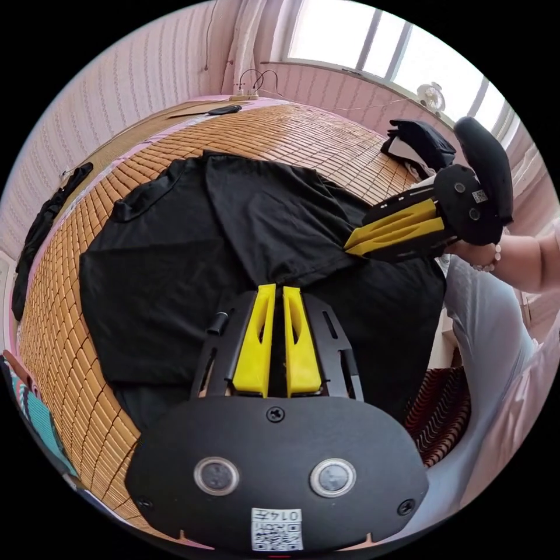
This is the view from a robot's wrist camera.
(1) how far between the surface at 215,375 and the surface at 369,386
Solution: About 0.186 meters
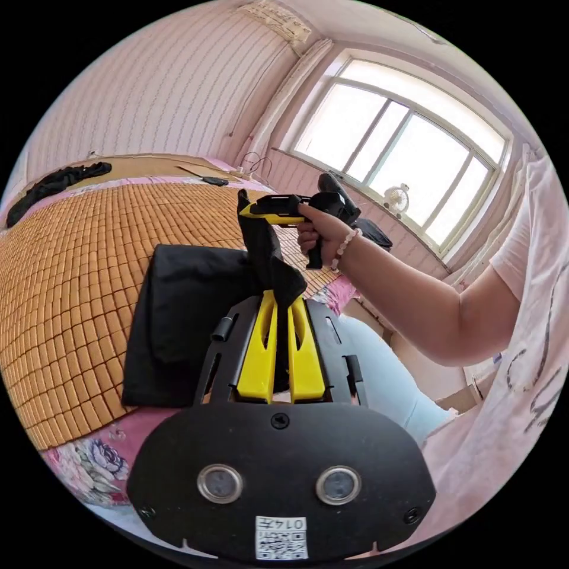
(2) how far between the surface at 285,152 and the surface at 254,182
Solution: About 0.826 meters
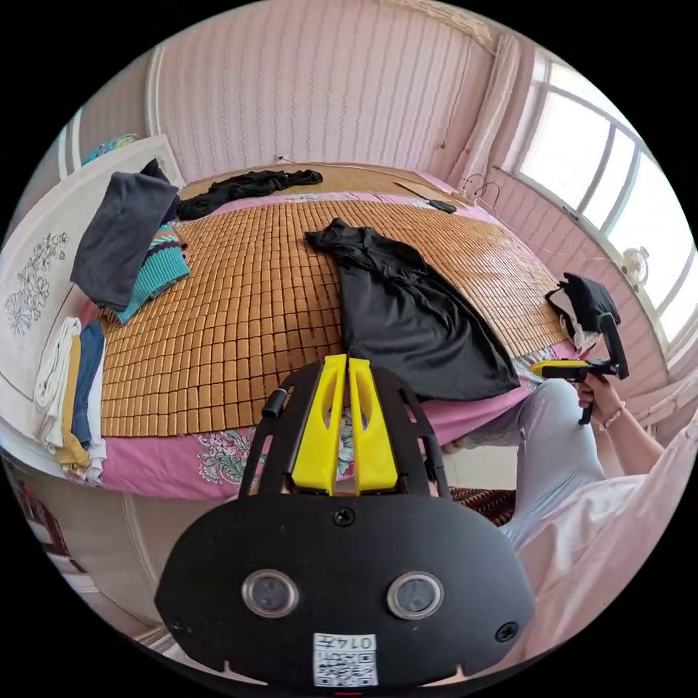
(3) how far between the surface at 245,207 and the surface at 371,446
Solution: About 1.052 meters
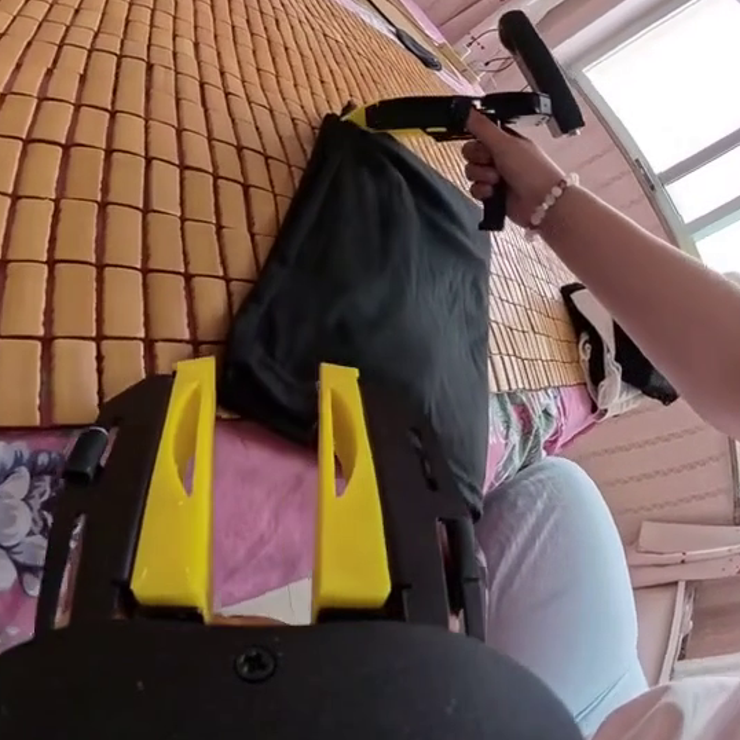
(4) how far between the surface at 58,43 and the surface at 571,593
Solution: About 0.661 meters
